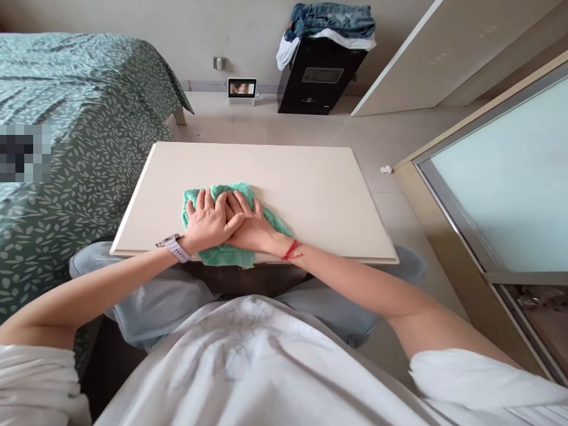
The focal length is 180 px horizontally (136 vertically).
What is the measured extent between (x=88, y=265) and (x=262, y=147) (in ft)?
1.778

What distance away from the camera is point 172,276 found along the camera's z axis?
38.5 cm

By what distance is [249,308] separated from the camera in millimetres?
356

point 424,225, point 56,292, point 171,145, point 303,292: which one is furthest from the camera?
point 424,225

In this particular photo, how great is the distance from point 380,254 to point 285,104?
60.33 inches

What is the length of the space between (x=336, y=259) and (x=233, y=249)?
0.171 m

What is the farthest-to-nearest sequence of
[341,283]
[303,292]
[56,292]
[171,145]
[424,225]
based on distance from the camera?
[424,225] → [303,292] → [171,145] → [341,283] → [56,292]

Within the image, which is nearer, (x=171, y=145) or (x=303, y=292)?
(x=171, y=145)

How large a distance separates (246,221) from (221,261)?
0.349 ft

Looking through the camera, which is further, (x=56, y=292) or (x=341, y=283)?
(x=341, y=283)

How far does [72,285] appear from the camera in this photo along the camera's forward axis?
160 mm

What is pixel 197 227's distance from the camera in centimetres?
29.1

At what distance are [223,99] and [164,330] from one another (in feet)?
6.141

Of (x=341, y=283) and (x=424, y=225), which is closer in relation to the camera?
(x=341, y=283)

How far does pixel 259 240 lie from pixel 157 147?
417 mm

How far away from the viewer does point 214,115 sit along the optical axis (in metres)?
1.303

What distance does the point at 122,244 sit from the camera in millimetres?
273

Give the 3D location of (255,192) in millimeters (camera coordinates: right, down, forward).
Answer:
(-66, -60, 415)

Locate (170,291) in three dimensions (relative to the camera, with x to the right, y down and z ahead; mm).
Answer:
(-238, 225, 341)

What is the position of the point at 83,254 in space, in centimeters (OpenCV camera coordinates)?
(-39.6, 11.3, 27.2)

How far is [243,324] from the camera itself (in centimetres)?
29.2

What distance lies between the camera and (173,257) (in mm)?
242

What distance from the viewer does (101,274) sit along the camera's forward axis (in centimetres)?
18.3
